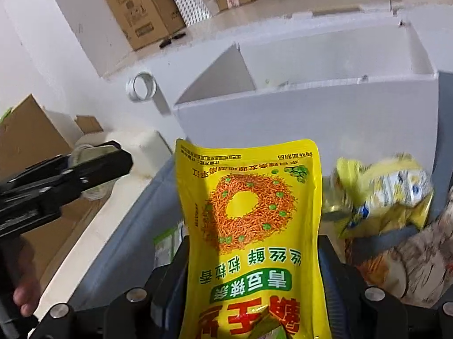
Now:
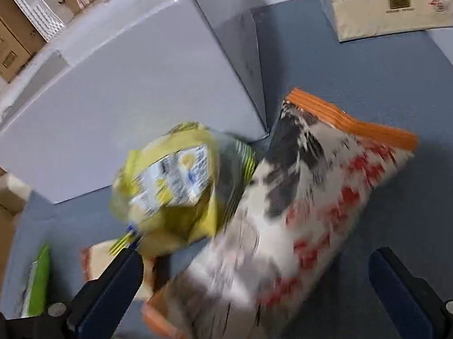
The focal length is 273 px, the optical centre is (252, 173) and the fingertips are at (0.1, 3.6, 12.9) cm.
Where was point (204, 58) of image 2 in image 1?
[426, 116]
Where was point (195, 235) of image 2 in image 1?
[387, 228]
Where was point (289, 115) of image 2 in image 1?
out of view
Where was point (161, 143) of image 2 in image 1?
[395, 161]
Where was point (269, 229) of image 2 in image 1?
out of view
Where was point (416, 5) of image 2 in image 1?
out of view
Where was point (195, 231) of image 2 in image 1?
[388, 225]
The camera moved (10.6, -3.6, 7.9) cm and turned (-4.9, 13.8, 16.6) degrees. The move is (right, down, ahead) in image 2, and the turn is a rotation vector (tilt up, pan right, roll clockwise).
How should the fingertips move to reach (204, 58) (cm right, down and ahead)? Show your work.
In image 1: (426, 116)
Lens distortion: too large to triangulate
Estimated depth ≈ 13.9 cm
Right of the camera ≈ -2.7 cm
Down from the camera ≈ -6.3 cm
Offset = (right, down, depth) - fingertips = (-2.7, -6.3, 13.9) - (0.1, 3.6, 12.9) = (-2.8, -9.9, 1.0) cm
Would the fingertips close on that exact spot? no
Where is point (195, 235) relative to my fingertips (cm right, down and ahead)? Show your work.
In image 1: (387, 228)
Lens distortion: too large to triangulate
Estimated depth ≈ 16.2 cm
Right of the camera ≈ -3.5 cm
Down from the camera ≈ 3.9 cm
Offset = (right, down, depth) - fingertips = (-3.5, 3.9, 16.2) - (0.1, 3.6, 12.9) = (-3.6, 0.3, 3.3) cm
Would the fingertips close on that exact spot? no
